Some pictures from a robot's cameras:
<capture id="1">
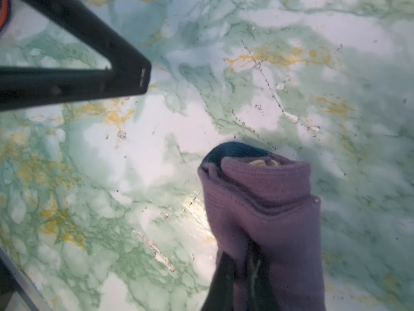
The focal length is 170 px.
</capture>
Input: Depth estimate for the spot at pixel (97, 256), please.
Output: The spot at pixel (97, 256) sits about 168 millimetres away.
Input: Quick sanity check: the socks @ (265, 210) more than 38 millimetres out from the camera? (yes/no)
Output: yes
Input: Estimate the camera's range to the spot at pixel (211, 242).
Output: The camera is 129 millimetres from the spot at pixel (211, 242).
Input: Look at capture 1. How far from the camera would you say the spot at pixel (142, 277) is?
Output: Depth: 150 millimetres.
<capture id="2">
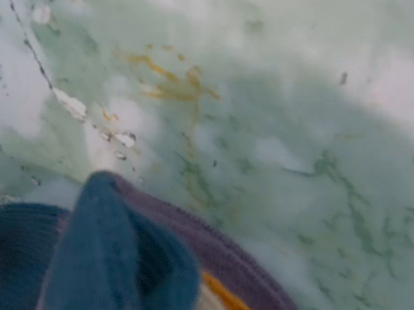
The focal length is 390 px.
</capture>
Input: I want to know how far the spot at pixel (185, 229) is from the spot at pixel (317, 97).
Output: My estimate is 41 millimetres.
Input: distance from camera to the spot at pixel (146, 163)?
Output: Roughly 102 millimetres from the viewpoint.
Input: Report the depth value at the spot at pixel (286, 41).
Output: The depth is 95 millimetres.
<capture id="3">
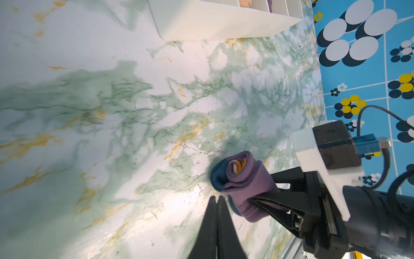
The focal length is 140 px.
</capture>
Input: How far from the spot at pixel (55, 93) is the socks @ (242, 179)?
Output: Just about 192 millimetres.
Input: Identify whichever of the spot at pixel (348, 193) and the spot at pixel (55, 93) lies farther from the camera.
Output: the spot at pixel (348, 193)
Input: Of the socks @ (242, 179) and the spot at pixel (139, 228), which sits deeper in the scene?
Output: The socks @ (242, 179) is further.
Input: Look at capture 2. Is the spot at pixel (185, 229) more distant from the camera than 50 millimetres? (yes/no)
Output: yes
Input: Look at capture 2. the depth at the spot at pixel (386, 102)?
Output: I'd say 94 millimetres.
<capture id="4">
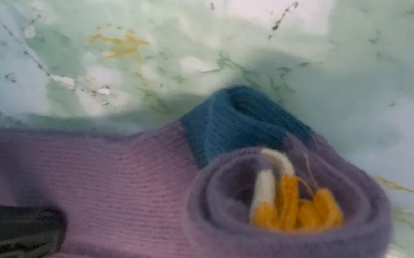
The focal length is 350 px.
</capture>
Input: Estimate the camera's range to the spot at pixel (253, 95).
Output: Roughly 119 millimetres.
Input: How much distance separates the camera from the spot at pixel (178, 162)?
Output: Approximately 129 millimetres.
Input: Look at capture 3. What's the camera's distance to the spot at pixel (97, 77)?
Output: Roughly 128 millimetres.
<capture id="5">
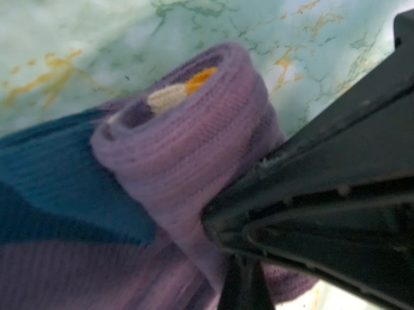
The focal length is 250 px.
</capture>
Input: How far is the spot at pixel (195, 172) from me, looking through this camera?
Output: It's roughly 68 millimetres from the lens.
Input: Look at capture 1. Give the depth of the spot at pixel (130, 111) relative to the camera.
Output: Its depth is about 163 millimetres.
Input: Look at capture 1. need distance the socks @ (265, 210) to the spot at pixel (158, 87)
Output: Close to 127 millimetres.
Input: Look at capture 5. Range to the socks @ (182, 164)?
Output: Roughly 67 millimetres.
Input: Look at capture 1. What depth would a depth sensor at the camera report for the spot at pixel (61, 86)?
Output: It's roughly 75 millimetres from the lens.
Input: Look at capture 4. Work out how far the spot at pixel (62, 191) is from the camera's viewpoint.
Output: 157 millimetres, roughly.
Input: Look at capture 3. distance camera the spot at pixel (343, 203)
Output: 142 millimetres from the camera.
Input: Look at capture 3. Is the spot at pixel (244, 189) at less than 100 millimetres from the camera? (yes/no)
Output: no
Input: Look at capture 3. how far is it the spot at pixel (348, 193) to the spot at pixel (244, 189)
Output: Best guess: 117 millimetres.
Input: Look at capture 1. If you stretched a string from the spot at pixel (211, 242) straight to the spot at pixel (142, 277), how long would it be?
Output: They're about 65 millimetres apart.
